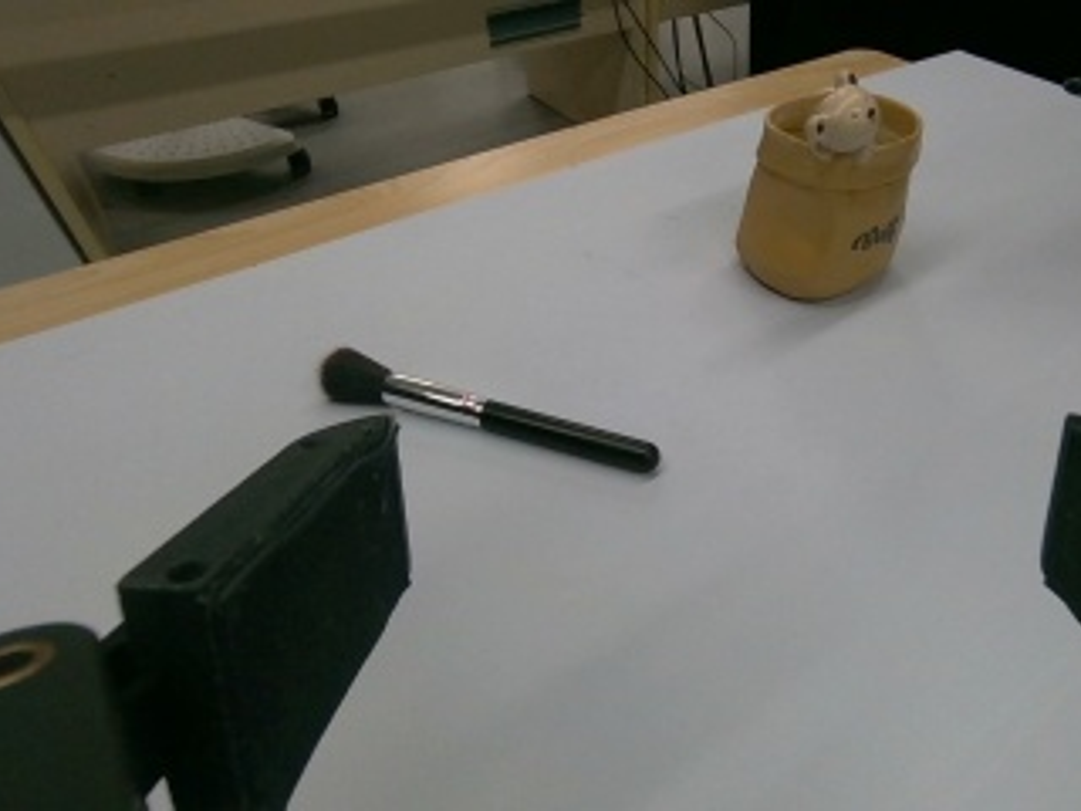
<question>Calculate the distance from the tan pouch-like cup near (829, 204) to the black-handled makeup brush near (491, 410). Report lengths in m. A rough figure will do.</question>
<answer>0.18 m</answer>
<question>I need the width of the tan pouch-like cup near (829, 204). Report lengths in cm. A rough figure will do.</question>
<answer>7 cm</answer>
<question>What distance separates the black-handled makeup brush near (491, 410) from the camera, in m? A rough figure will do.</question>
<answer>0.30 m</answer>
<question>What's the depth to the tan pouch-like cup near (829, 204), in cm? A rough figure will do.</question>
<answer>33 cm</answer>
